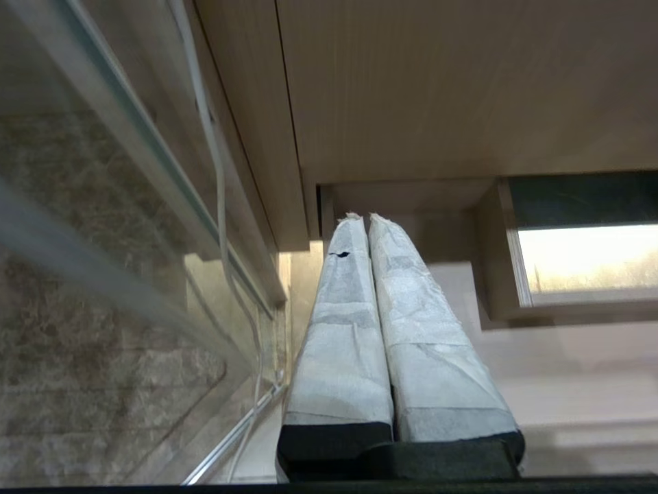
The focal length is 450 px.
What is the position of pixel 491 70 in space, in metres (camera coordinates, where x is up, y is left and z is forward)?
(0.153, -0.140, 0.390)

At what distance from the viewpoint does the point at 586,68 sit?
0.391m

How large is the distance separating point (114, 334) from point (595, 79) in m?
0.944

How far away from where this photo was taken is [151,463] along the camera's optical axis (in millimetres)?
843

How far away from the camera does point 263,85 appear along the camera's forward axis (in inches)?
15.40

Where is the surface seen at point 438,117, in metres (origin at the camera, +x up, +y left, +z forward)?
(0.129, -0.109, 0.452)

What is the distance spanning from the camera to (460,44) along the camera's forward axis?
1.175 ft

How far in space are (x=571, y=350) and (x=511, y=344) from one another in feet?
0.312

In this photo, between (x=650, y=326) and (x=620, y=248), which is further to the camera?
(x=620, y=248)

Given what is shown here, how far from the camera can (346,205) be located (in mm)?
726

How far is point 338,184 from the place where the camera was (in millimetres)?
656

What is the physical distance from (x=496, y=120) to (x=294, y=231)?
0.363 metres

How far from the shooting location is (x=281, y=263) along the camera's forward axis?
809 millimetres

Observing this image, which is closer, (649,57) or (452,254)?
(649,57)

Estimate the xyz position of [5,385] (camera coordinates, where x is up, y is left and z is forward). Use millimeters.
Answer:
(-285, 671, 898)

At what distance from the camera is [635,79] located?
408 millimetres

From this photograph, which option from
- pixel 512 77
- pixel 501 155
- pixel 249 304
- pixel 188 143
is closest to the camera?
pixel 188 143

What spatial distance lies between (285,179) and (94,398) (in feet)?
2.177

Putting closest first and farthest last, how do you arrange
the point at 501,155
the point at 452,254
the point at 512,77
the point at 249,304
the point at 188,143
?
1. the point at 188,143
2. the point at 512,77
3. the point at 501,155
4. the point at 249,304
5. the point at 452,254

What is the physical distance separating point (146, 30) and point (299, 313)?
767mm

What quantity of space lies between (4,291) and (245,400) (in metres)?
0.599

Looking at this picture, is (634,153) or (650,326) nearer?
(634,153)

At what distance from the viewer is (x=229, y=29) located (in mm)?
331
